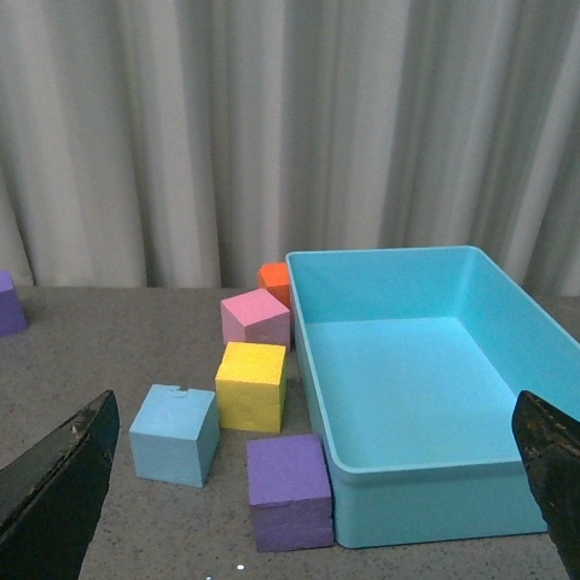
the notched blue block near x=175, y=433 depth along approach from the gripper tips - 0.210 m.
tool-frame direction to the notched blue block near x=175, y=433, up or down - Down.
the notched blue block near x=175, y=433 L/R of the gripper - Left.
